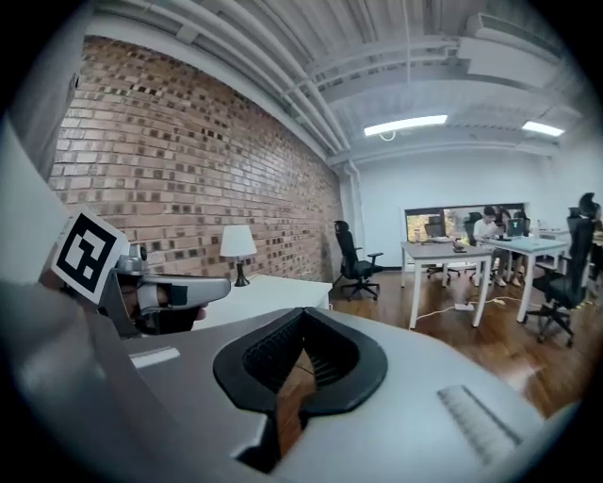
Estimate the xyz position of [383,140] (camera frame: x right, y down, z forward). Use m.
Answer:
(1.450, -1.808, 2.093)

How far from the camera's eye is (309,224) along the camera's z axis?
1822mm

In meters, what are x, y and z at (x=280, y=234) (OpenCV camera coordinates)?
(-0.225, -0.044, 1.312)

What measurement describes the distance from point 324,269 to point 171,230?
6.287ft

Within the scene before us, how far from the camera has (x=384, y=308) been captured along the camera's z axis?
5.134 ft

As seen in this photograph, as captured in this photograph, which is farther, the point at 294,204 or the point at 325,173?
the point at 325,173

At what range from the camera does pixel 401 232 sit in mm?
2613

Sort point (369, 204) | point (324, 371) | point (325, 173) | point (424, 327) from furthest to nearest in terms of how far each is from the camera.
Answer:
point (369, 204), point (325, 173), point (424, 327), point (324, 371)

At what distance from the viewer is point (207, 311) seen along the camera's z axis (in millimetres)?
481

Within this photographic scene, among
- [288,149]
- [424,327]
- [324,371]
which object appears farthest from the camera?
[288,149]

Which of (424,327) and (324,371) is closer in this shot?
(324,371)

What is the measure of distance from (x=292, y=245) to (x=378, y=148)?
2.358 meters

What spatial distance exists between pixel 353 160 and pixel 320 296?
275.1 cm

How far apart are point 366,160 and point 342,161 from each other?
0.487m

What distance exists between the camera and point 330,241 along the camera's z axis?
2.438m

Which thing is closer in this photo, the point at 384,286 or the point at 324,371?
the point at 324,371

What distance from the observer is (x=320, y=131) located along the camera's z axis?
6.122 ft

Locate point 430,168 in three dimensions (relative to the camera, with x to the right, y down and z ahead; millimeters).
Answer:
(2539, -1430, 2143)

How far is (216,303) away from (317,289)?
0.490m

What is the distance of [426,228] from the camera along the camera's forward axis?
233.3cm

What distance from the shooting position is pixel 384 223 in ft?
9.052

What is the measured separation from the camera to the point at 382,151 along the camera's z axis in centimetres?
213.0

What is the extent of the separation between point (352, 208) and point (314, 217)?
1.599m
